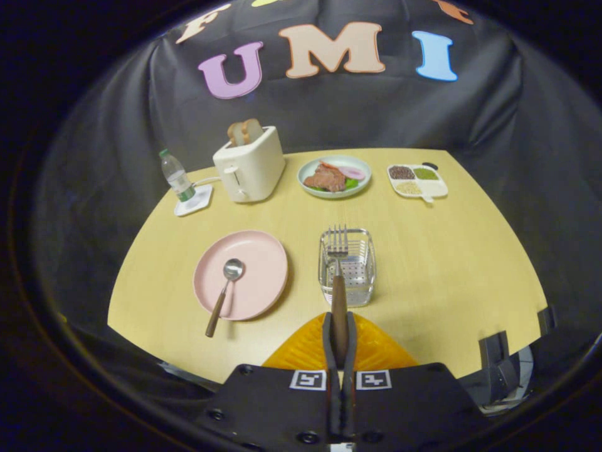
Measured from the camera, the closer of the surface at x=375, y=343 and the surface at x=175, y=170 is the surface at x=375, y=343.
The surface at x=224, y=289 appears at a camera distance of 14 inches.
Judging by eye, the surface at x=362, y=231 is 11 inches from the camera.
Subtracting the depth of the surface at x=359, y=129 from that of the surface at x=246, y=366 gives -24 inches.
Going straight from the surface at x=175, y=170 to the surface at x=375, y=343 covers 25 inches.
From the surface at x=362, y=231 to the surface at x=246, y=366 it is 10 inches.
